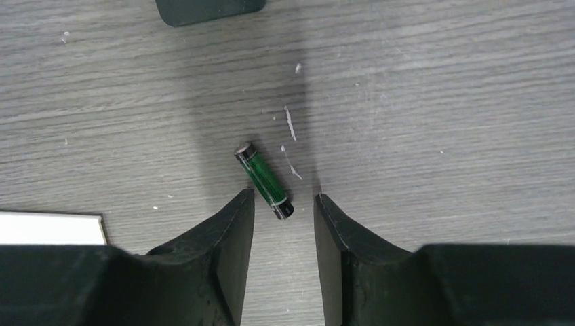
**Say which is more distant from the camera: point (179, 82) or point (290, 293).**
Point (290, 293)

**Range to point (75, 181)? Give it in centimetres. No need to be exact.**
15 centimeters

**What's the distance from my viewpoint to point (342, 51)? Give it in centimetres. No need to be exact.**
12 centimeters

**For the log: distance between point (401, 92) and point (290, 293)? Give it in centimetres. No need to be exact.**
14 centimeters

